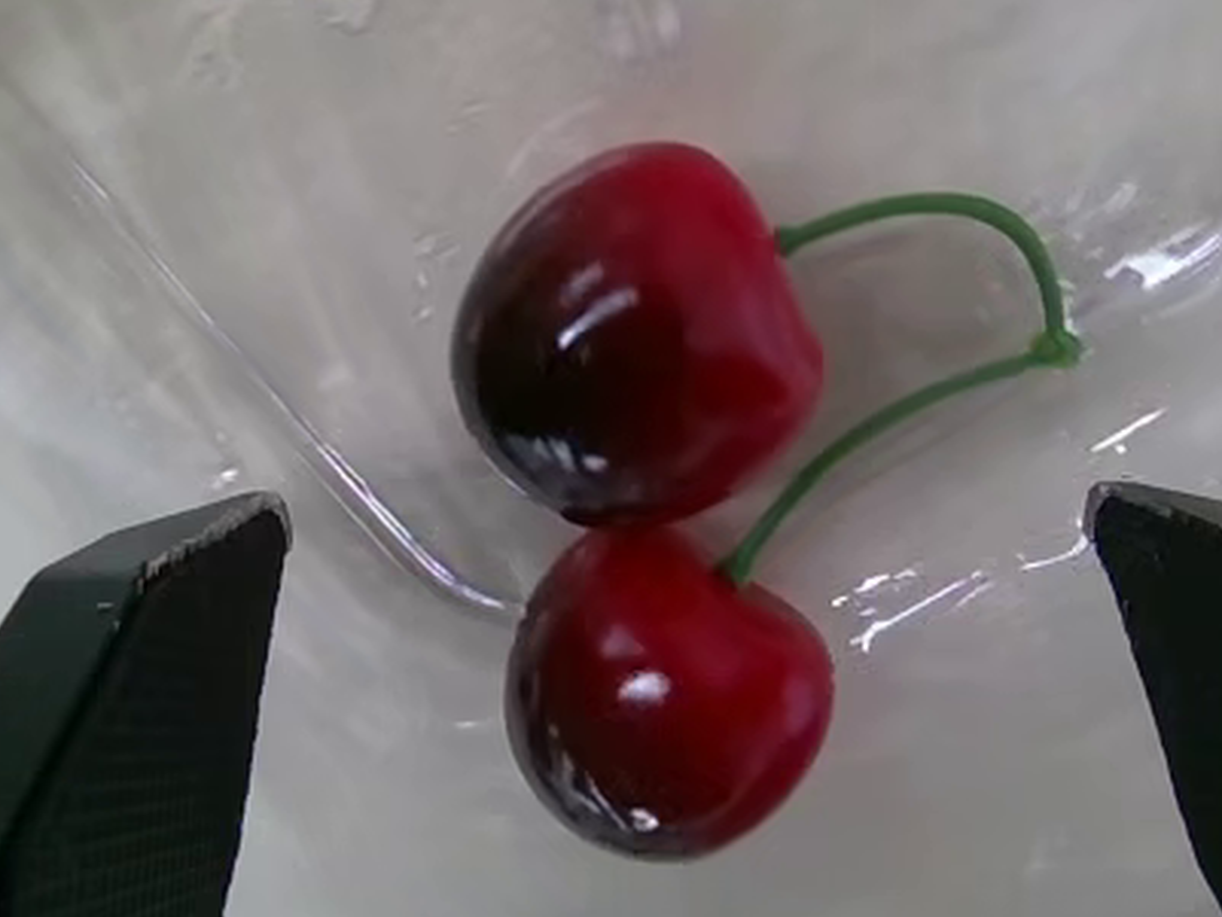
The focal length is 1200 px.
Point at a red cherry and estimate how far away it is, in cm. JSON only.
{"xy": [635, 354], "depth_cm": 9.5}
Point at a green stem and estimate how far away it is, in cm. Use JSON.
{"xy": [1055, 351], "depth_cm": 12.1}
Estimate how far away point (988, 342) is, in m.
0.121
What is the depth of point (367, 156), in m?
0.112
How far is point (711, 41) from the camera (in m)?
0.109
